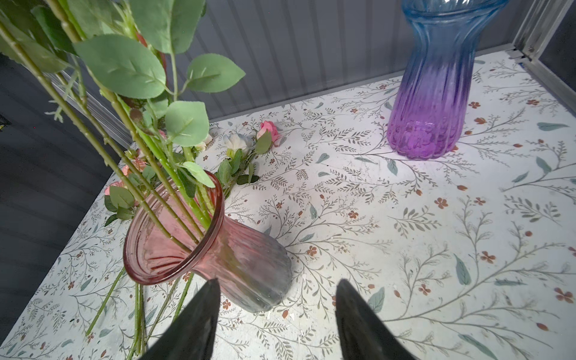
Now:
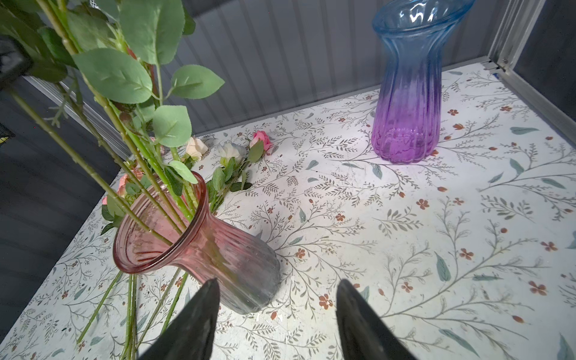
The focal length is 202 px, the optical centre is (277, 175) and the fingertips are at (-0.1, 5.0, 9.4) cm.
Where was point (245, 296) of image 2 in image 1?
[256, 295]
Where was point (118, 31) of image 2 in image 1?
[127, 13]
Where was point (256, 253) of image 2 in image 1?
[266, 251]
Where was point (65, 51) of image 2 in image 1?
[65, 37]
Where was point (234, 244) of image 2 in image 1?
[246, 245]
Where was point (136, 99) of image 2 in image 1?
[147, 93]
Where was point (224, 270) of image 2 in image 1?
[238, 273]
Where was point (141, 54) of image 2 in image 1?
[153, 40]
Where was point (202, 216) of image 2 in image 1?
[219, 223]
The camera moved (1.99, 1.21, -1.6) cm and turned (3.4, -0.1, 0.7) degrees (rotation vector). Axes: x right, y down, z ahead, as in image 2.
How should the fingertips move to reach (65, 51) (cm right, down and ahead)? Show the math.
In image 1: (65, 37)
Lens distortion: small
With the camera's turn undone = (65, 37) rotated by (-3.4, 0.1, -0.7) degrees = (72, 57)
Disparity in x = 72 - 65 = 7 px, too small to triangulate
Depth by eye: about 16.1 cm
Right of the camera: about -16.9 cm
Down from the camera: about -9.3 cm
Offset = (right, down, depth) - fingertips = (-16.9, -9.3, 16.1) - (-0.1, 5.0, 9.4) = (-16.8, -14.3, 6.7) cm
If I closed now, would that point be between the fingertips? no
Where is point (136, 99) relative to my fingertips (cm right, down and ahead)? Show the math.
In image 1: (147, 93)
Lens distortion: small
With the camera's turn undone = (147, 93) rotated by (-3.4, 0.1, -0.7) degrees = (149, 108)
Disparity in x = 149 - 136 = 13 px
Pixels from centre = 149 - 277 = -128 px
Depth = (focal length * move right - pixels from centre * move ahead) / disparity = (202 * 1.99 - (-128) * (-1.6)) / 13 = (401.98 - 204.8) / 13 = 197.18 / 13 = 15.2 cm
Right of the camera: about -10.6 cm
Down from the camera: about -5.4 cm
Offset = (right, down, depth) - fingertips = (-10.6, -5.4, 15.2) - (-0.1, 5.0, 9.4) = (-10.5, -10.4, 5.8) cm
If I closed now, would that point be between the fingertips? no
